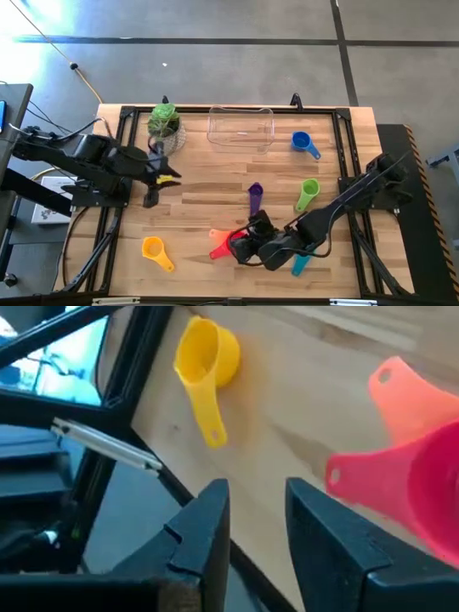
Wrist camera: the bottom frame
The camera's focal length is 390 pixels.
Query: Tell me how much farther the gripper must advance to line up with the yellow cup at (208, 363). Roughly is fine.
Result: 33 centimeters.
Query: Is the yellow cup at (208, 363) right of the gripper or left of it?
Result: Left.
